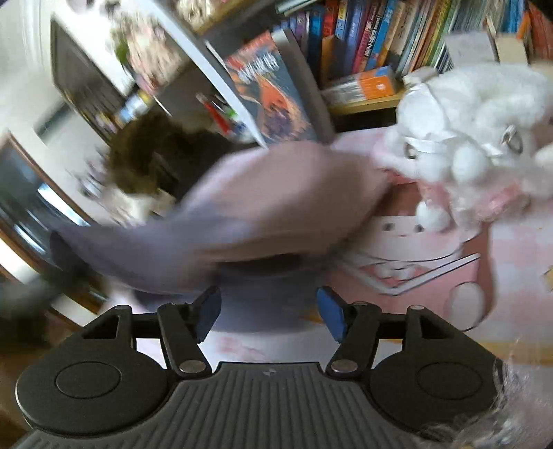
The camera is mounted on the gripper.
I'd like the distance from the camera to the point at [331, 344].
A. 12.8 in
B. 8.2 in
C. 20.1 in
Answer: B
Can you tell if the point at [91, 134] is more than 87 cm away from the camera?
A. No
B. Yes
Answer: B
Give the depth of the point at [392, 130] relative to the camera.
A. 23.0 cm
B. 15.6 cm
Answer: A
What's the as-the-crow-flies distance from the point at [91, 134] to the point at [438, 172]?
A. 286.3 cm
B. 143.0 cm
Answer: A
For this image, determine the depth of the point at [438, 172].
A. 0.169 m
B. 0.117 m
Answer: A
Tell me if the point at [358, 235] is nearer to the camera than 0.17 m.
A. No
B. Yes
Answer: A
